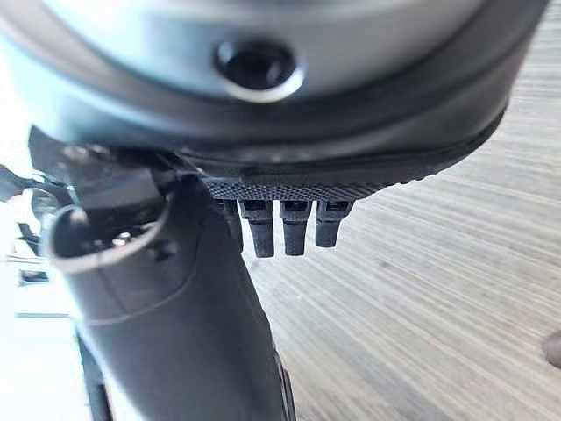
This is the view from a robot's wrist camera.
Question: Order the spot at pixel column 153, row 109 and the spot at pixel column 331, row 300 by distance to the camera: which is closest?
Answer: the spot at pixel column 153, row 109

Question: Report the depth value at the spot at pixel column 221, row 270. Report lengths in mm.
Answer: The depth is 63 millimetres.

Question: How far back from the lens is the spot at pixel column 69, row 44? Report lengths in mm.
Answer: Maybe 41 millimetres.

